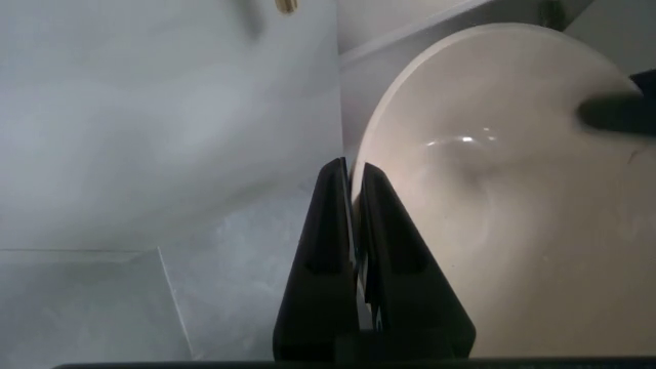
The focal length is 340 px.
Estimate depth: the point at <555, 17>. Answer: 0.545 m
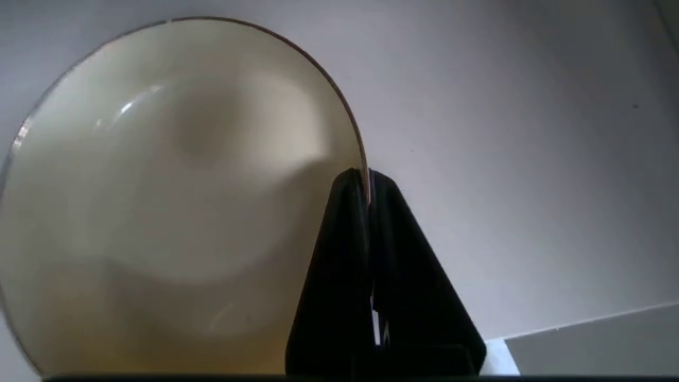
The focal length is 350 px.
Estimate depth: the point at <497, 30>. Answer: 0.168 m
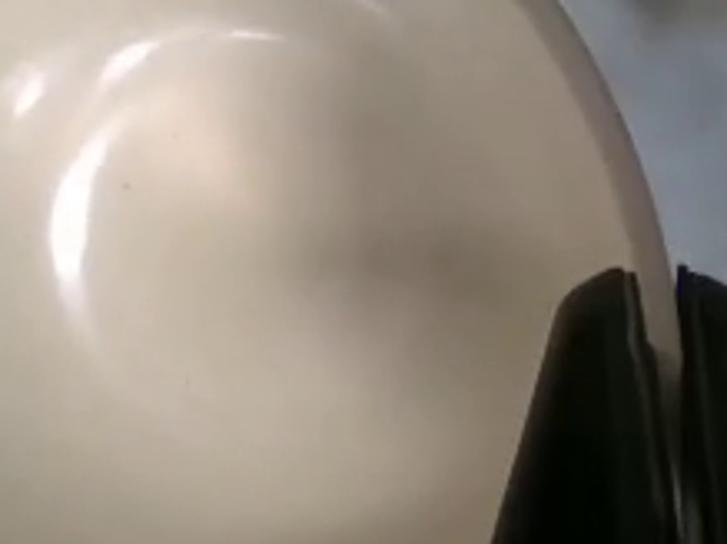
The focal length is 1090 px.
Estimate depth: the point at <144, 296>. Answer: 0.196 m
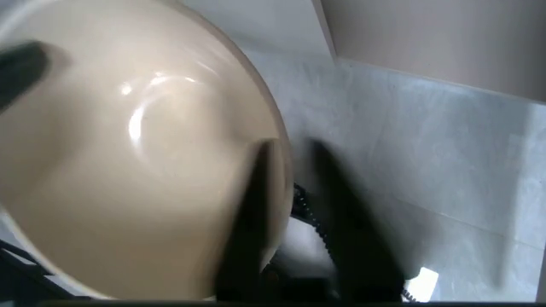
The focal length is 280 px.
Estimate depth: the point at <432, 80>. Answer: 0.514 m
